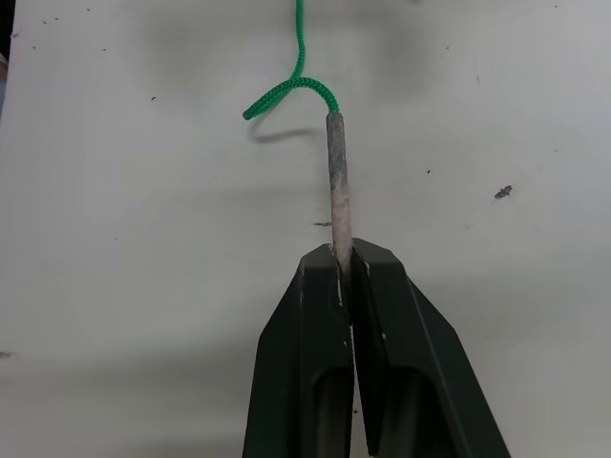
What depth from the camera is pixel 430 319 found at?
68 millimetres

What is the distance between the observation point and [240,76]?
0.432ft

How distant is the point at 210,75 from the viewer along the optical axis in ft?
0.43

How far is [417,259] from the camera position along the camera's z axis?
11.4 cm

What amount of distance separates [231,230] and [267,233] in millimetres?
11

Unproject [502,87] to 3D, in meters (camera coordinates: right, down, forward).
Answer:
(0.072, -0.051, 0.136)

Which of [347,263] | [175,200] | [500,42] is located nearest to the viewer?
[347,263]

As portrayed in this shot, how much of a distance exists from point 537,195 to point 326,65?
86mm

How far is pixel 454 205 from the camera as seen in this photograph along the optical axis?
0.394 ft

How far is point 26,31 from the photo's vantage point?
0.440 ft

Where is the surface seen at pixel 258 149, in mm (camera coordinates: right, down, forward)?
(-16, -25, 123)

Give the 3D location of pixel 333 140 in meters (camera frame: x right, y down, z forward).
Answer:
(0.009, -0.026, 0.114)

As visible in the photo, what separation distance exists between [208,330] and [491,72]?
134 millimetres

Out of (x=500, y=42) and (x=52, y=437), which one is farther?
(x=500, y=42)

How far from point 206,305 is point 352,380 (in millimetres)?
59

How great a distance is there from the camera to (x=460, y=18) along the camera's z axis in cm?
14.5

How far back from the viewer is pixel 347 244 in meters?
0.10

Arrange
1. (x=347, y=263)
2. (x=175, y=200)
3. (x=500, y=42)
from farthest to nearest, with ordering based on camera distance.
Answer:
(x=500, y=42), (x=175, y=200), (x=347, y=263)

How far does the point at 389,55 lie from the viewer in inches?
5.42

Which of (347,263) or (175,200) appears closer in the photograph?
(347,263)

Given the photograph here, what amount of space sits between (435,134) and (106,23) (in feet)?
0.41

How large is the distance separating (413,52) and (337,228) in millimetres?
82
